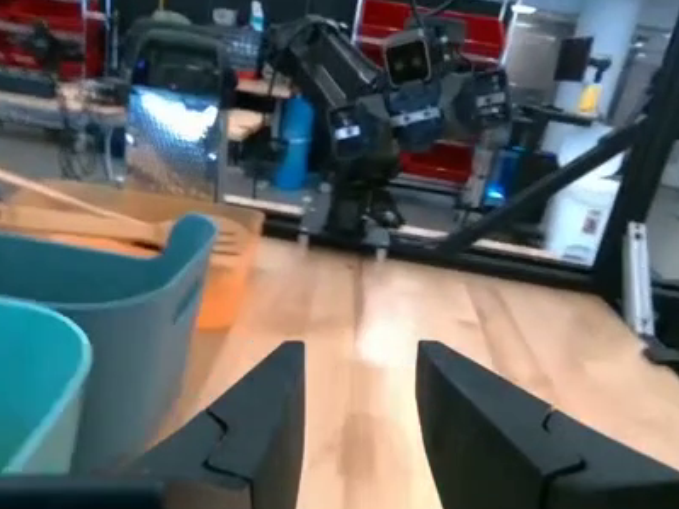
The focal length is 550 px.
Camera-wise, the point at x=349, y=331 or the point at x=621, y=206, which is closer? Answer in a sentence.
The point at x=349, y=331 is closer to the camera.
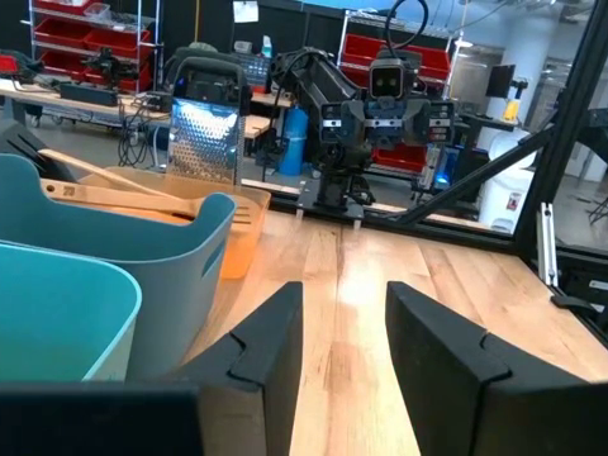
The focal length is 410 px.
Camera-wise, the point at x=74, y=41 or the point at x=599, y=142, which is closer? Answer in a sentence.
The point at x=599, y=142 is closer to the camera.
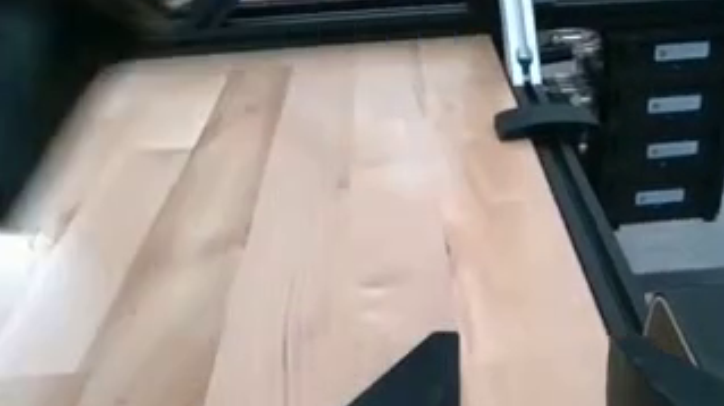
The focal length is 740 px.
Camera-wise, the point at x=352, y=159 or the point at x=141, y=361, which is closer? Answer in a sentence.
The point at x=141, y=361 is closer to the camera.
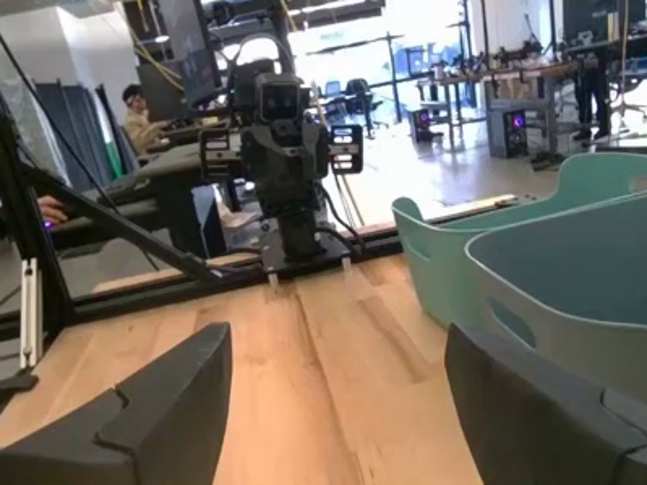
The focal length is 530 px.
Camera-wise, the point at x=458, y=5 or the point at x=195, y=407, which is closer? Answer in a sentence.
The point at x=195, y=407 is closer to the camera.
